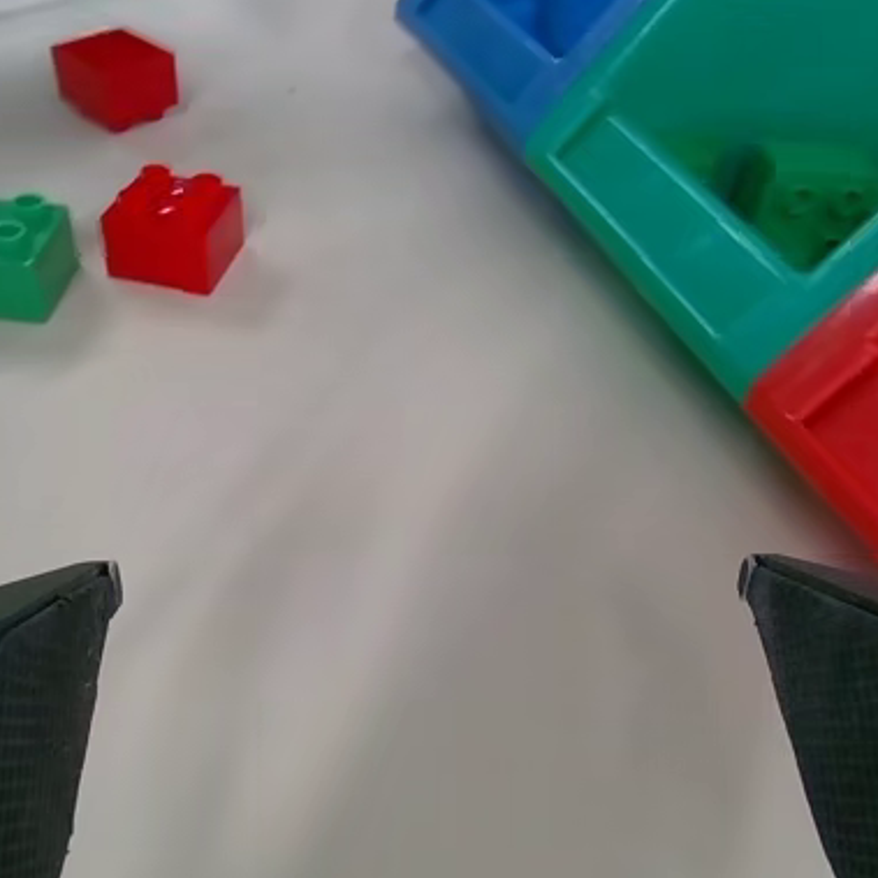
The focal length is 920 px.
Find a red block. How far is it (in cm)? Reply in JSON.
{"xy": [119, 77], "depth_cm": 31.7}
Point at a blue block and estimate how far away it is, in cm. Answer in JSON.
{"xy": [515, 28], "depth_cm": 29.4}
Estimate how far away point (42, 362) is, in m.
0.243
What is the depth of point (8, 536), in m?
0.202
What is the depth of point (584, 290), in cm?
27.6
